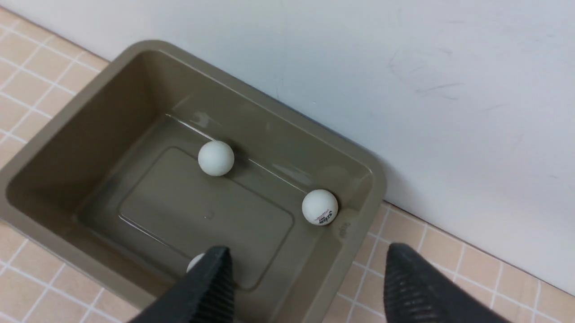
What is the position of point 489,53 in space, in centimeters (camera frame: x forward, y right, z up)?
(27.4, 12.9, 7.7)

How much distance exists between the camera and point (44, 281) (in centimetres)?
40.8

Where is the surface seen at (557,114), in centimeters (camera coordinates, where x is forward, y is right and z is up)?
(29.1, 18.6, 3.9)

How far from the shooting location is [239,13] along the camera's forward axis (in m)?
0.36

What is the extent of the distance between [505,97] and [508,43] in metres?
0.05

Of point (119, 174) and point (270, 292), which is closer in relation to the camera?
point (270, 292)

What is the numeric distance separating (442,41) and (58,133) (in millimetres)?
336

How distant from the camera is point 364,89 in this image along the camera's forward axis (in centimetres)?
36.4

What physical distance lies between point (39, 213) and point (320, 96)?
0.28m

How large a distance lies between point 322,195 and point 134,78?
234 mm

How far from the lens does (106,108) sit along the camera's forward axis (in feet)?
1.36

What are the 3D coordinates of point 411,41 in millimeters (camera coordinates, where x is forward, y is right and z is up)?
(295, 83, 92)

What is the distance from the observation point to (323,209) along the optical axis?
0.44 meters

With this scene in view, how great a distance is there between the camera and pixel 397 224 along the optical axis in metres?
0.49

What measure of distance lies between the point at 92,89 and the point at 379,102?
0.903ft

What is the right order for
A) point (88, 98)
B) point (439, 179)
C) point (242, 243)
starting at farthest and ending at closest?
point (242, 243) → point (439, 179) → point (88, 98)

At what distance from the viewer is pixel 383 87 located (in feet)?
1.15

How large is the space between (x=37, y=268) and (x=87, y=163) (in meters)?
0.12

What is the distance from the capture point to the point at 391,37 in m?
0.30

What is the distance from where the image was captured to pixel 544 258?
45.2cm

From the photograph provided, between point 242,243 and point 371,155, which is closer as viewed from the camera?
point 371,155

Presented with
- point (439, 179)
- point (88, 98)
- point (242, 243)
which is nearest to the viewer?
point (88, 98)
